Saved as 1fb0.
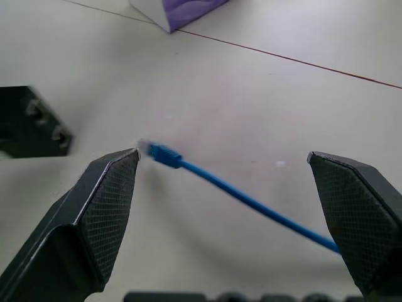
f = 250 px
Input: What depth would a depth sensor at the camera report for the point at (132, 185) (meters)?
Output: Approx. 0.097 metres.
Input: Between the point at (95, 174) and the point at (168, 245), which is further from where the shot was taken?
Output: The point at (168, 245).
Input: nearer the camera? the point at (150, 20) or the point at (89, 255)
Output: The point at (89, 255).
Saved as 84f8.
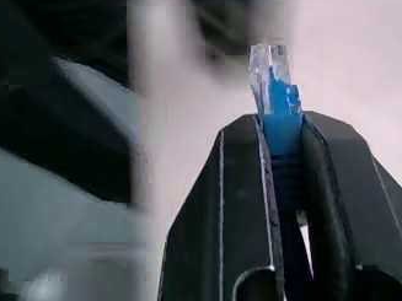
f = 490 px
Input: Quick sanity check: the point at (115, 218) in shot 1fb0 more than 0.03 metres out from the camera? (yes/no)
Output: Yes.
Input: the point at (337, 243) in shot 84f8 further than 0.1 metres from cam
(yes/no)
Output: No.
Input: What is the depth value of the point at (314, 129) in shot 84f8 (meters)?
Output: Approx. 0.083 metres.
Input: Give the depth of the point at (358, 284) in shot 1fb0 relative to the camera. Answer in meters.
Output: Approx. 0.071 metres.
